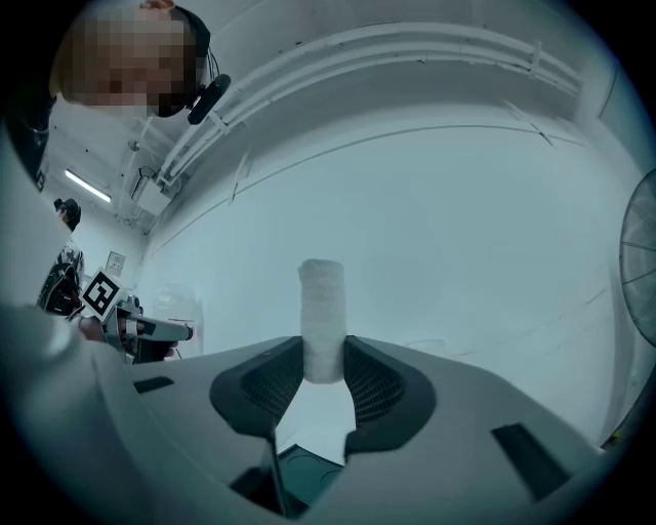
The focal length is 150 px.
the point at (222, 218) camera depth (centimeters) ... 110.9
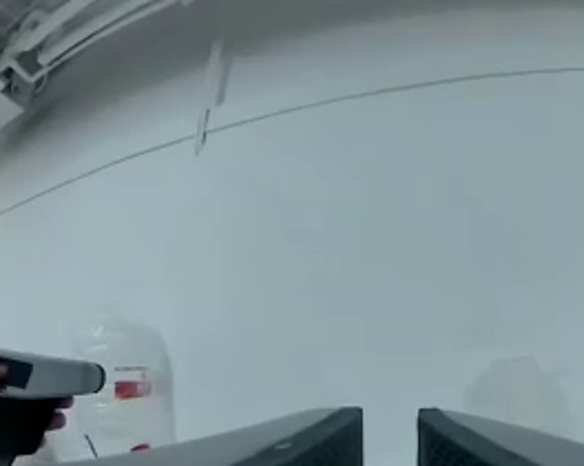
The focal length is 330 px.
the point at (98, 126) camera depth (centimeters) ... 207.5
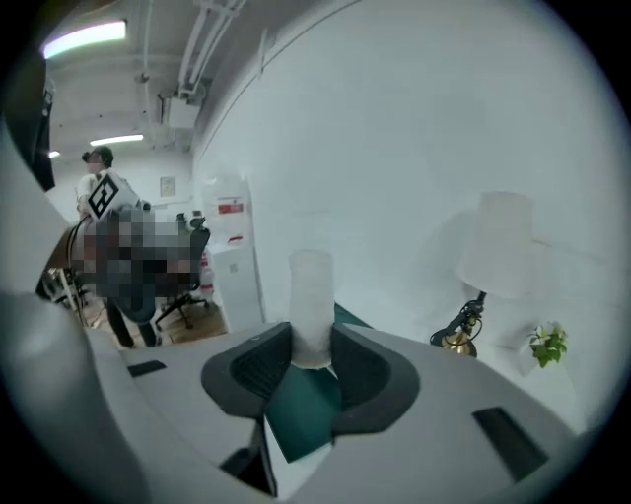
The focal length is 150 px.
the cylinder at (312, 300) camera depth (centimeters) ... 10.5
